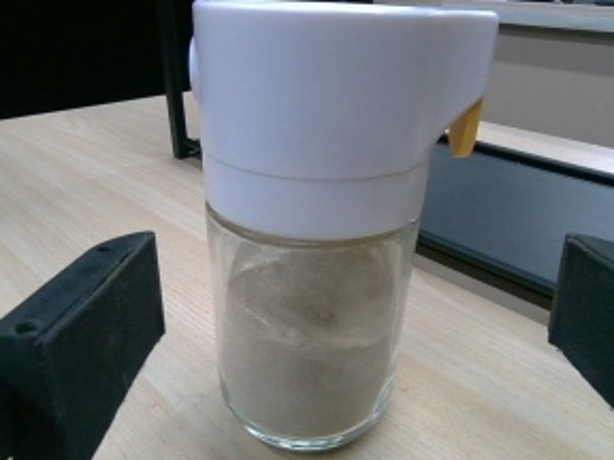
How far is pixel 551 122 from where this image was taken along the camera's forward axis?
4.353ft

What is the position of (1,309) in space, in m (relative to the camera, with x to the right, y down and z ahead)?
(-0.147, 0.038, 0.224)

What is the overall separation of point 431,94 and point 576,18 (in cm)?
139.0

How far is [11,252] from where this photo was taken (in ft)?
0.881

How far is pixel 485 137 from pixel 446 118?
13.68 inches

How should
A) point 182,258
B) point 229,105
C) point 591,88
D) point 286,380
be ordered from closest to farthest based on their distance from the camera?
1. point 229,105
2. point 286,380
3. point 182,258
4. point 591,88

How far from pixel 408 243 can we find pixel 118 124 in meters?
0.447

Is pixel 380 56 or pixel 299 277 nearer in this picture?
pixel 380 56

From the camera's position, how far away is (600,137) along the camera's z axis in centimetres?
124.8

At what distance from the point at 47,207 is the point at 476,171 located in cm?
31.2

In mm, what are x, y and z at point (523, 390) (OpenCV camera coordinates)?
(88, 65, 187)

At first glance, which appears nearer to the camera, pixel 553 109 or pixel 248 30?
pixel 248 30

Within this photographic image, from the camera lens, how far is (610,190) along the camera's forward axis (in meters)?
0.331

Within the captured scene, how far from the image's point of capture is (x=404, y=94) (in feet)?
0.344

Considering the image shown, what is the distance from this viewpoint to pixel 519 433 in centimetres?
17.0

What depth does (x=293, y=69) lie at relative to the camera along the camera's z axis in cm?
10.0

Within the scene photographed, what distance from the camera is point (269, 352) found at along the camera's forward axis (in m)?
0.140

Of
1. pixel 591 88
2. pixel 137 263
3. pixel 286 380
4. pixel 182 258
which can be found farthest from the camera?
pixel 591 88

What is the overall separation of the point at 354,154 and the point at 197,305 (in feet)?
0.495

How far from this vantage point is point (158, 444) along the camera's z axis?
0.537ft

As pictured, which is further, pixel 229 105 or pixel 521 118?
pixel 521 118

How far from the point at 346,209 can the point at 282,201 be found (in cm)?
1.6

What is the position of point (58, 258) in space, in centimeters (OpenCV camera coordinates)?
(-14.1, 1.6, 26.4)
